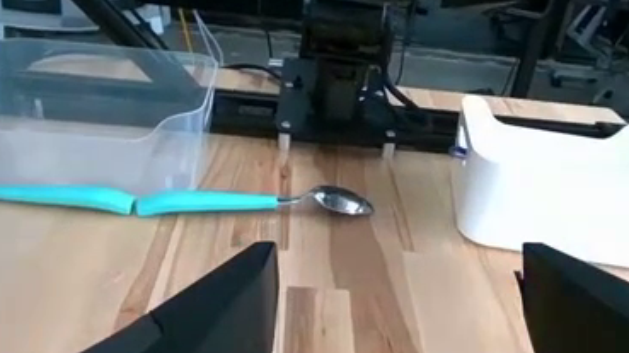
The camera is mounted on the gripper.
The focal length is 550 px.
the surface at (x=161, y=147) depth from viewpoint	438 mm
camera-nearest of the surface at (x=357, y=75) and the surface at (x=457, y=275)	the surface at (x=457, y=275)
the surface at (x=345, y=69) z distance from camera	548 mm
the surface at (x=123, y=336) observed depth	69 mm
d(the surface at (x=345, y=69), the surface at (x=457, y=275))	239 mm
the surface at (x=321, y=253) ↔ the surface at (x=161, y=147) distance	149 mm
